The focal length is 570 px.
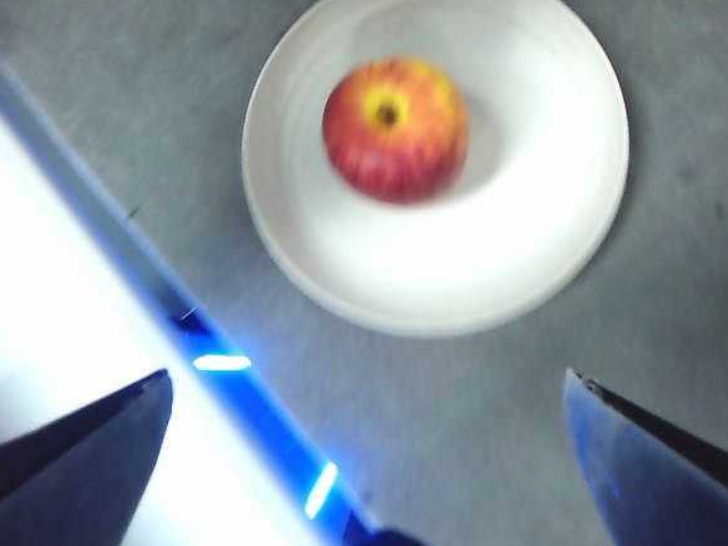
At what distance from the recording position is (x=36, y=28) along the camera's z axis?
0.365 meters

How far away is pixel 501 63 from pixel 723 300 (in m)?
0.171

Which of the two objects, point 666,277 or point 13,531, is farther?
point 666,277

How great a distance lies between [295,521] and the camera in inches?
12.64

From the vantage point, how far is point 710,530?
0.237 ft

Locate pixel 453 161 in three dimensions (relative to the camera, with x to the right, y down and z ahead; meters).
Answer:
(0.042, -0.052, 0.265)

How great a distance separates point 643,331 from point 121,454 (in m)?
0.276

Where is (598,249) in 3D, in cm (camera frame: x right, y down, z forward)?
(12.6, -1.3, 30.2)

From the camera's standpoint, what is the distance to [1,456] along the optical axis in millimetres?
72

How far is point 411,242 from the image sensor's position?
0.313m

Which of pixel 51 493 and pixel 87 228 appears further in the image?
pixel 87 228

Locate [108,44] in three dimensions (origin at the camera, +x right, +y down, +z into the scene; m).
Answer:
(-0.156, -0.140, 0.356)

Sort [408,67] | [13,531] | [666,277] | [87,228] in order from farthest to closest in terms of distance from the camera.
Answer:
[87,228] → [666,277] → [408,67] → [13,531]

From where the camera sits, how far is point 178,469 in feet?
0.347

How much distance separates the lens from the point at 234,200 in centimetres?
33.7

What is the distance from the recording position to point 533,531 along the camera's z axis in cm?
30.0

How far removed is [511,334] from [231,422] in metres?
0.166

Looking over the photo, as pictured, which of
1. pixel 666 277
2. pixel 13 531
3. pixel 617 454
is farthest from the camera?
pixel 666 277

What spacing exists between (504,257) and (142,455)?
238 millimetres

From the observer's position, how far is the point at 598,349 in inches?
11.77

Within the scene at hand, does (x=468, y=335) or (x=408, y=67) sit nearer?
(x=408, y=67)

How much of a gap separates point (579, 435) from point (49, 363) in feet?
1.084

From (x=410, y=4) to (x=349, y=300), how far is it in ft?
0.550
